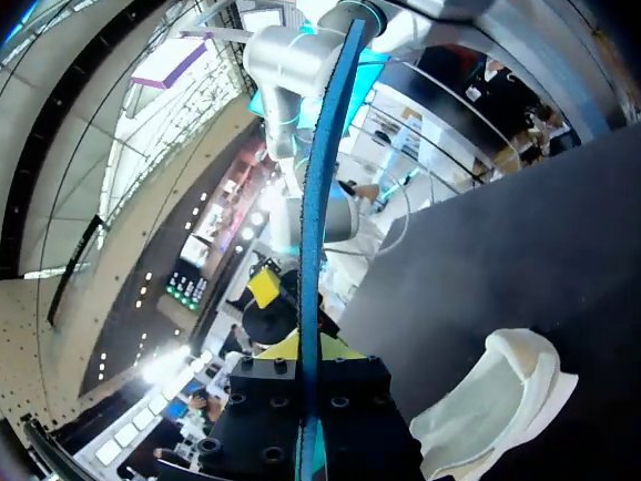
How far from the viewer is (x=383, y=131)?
3.47 meters

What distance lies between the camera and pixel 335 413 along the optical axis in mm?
59

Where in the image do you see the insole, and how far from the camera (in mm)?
(316, 194), 78 mm

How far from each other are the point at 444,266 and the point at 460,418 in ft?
1.16

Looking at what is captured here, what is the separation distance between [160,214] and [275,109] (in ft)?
19.81

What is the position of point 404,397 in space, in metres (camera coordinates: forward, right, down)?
(0.322, 0.148, 0.270)

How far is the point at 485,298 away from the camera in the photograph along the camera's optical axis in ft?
0.95

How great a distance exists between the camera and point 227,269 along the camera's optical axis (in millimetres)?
6609

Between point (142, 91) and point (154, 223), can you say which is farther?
point (154, 223)

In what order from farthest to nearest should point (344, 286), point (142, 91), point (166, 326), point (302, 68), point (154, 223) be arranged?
point (166, 326)
point (154, 223)
point (142, 91)
point (344, 286)
point (302, 68)

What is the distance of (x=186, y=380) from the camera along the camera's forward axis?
4.98m

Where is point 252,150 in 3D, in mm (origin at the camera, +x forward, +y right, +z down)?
(6666, -2084, -2807)

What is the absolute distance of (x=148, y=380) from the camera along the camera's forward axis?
450.5 cm

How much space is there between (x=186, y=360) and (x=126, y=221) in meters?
4.47

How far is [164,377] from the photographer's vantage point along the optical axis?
4.83 metres

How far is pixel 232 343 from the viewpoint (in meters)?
6.24

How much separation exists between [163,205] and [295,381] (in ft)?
20.25

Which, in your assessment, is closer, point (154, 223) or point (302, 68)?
point (302, 68)
